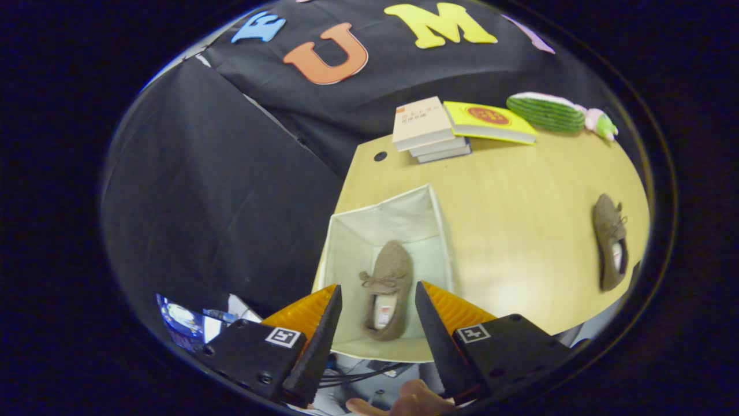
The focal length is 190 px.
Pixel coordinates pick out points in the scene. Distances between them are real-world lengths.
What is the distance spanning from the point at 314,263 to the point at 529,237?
1059mm

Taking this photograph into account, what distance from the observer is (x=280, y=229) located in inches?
34.05

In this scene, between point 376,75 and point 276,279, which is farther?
point 276,279

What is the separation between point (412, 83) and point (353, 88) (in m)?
0.236

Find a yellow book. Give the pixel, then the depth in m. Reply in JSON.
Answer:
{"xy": [491, 121], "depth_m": 0.383}

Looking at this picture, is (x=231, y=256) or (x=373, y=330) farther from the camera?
(x=231, y=256)

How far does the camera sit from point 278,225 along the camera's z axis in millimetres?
852

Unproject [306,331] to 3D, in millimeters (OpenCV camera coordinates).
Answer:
(-38, 77, 76)

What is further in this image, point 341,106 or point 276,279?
point 276,279

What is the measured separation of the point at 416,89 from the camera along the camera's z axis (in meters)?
0.561

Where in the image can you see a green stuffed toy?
(548, 112)

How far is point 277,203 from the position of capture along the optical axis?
834 millimetres

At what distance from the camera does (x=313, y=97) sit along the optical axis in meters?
0.629

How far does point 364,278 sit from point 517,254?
0.329 meters

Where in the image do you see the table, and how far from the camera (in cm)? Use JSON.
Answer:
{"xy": [519, 231], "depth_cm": 30.1}

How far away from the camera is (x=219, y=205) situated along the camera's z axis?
1.974 ft

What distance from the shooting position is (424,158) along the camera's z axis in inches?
21.43

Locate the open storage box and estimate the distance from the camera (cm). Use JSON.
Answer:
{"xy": [352, 242], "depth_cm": 37.8}

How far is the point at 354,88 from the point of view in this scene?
0.590 metres

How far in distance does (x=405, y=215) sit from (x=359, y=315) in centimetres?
25.5

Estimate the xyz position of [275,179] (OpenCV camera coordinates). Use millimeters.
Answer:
(-482, -173, 802)
